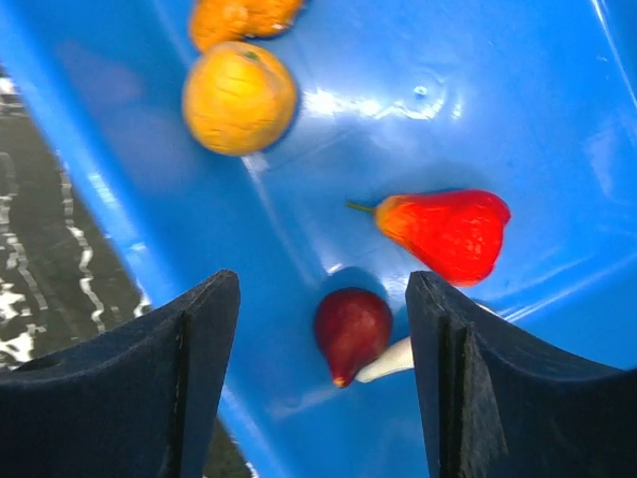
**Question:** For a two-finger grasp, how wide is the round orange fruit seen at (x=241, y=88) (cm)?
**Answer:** Around 5.8 cm, I'd say.

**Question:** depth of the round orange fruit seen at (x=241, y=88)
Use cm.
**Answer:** That's 23.1 cm.

